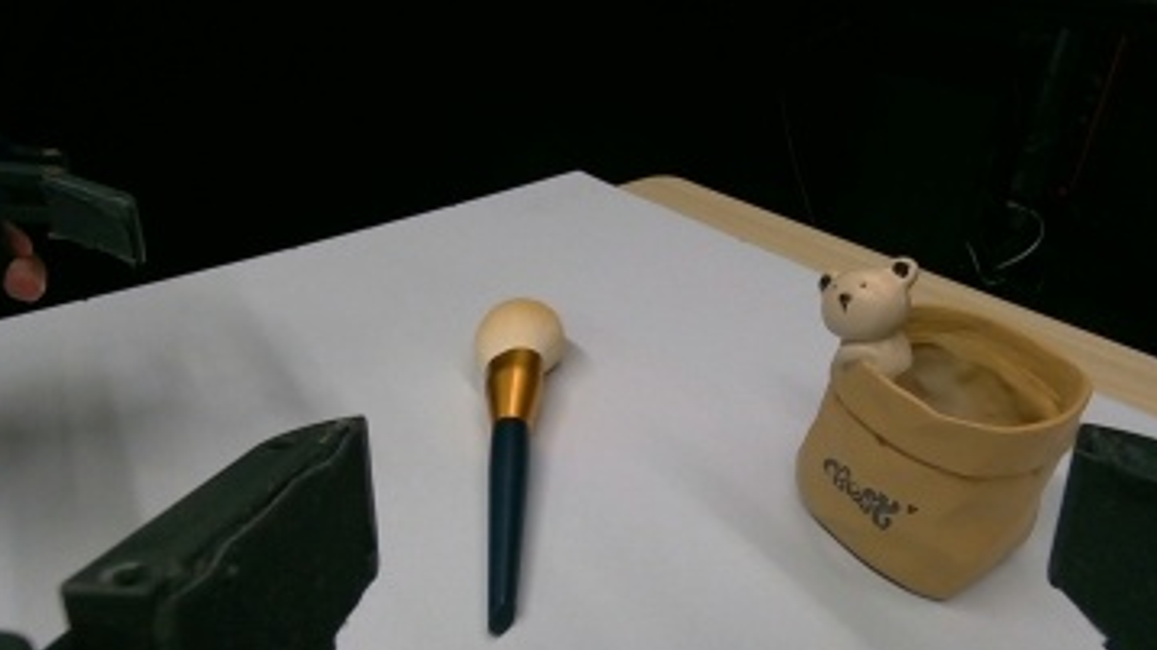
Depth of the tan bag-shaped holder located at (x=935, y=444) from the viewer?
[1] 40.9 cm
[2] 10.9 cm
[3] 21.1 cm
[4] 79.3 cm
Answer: 3
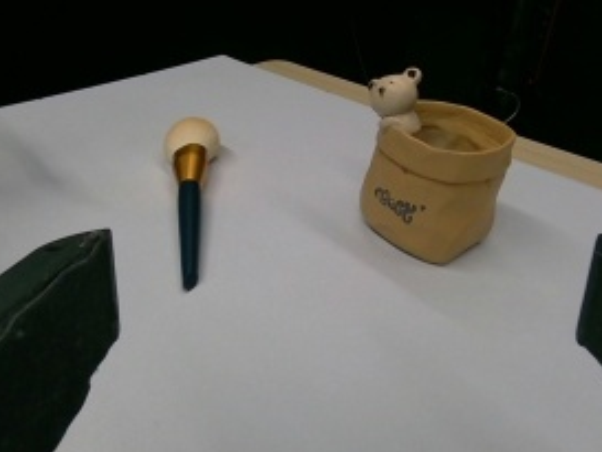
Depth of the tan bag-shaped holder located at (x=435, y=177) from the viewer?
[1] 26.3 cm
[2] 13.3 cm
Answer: 1
